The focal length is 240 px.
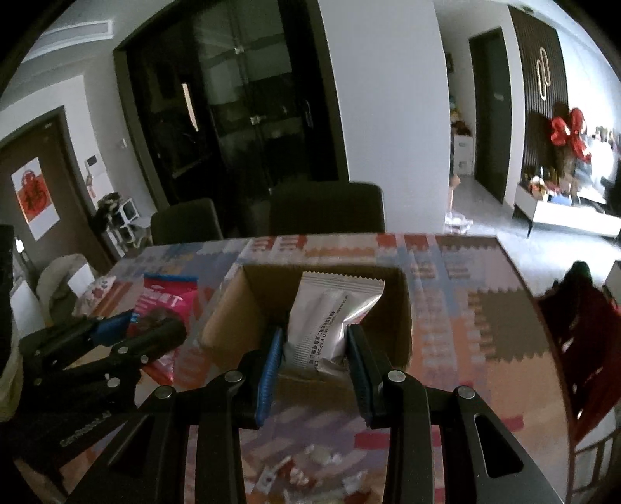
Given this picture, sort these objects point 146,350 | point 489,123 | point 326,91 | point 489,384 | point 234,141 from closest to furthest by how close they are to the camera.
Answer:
point 146,350
point 489,384
point 326,91
point 234,141
point 489,123

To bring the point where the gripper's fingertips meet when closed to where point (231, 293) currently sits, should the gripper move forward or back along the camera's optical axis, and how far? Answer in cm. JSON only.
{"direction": "forward", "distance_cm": 18.9}

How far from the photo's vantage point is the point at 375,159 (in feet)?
3.922

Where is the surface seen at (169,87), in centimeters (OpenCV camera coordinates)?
(-105.0, -131.2, 112.4)

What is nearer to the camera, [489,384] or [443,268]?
[489,384]

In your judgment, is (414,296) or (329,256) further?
(329,256)

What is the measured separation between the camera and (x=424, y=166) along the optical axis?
115.9 centimetres

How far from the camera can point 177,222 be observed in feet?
2.776

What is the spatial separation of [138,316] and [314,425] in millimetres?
273

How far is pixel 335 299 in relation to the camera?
12.4 centimetres

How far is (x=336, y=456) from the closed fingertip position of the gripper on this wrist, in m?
0.236

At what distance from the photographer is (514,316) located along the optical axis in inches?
13.29

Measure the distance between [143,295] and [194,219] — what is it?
0.809 meters

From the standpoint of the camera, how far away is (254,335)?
37.7cm

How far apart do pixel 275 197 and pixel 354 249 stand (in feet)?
1.091

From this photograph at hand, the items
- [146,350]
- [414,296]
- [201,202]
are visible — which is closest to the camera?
[146,350]

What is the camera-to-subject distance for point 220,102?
3.850 feet

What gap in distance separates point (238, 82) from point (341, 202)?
1148 millimetres

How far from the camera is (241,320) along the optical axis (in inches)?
13.44

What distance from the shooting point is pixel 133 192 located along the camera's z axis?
158.4 centimetres

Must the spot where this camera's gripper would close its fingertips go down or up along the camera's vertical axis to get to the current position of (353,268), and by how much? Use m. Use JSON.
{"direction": "up", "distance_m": 0.035}

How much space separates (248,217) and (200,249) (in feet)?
3.443

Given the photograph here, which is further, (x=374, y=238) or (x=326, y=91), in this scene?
(x=326, y=91)

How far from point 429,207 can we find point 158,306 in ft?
4.877

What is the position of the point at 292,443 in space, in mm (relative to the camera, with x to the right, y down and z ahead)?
(-31, 245, 266)

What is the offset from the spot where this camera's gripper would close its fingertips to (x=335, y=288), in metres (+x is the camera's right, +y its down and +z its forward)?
(0.011, -0.025, 0.002)

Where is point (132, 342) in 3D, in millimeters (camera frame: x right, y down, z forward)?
(-100, 42, 98)
